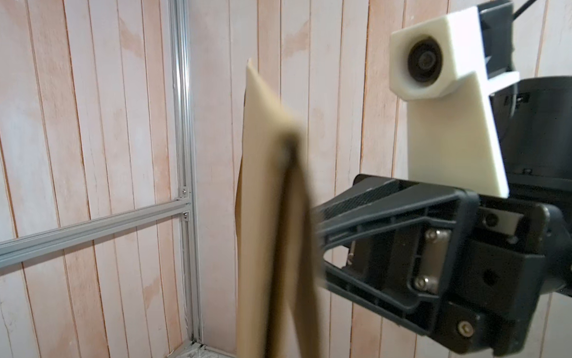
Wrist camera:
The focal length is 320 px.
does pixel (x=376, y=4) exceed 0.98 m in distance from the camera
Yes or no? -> no
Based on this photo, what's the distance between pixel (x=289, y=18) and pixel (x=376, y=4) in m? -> 0.181 m
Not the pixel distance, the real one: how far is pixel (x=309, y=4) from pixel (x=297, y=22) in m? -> 0.039 m
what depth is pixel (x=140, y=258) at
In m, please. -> 0.718 m
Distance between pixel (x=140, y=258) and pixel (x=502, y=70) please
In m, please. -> 0.744 m
